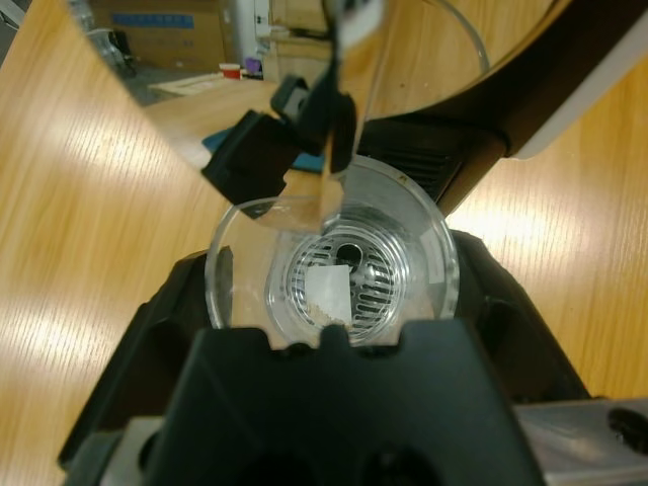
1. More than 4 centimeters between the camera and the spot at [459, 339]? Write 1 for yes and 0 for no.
1
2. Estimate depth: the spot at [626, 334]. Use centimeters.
Approximately 17 centimeters.
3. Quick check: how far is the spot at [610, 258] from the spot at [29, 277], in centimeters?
Approximately 40 centimeters.
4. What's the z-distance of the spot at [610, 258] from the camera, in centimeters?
Approximately 17 centimeters.
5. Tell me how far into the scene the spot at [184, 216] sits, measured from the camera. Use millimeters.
Approximately 215 millimeters.
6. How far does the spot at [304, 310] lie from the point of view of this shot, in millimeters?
Approximately 120 millimeters.
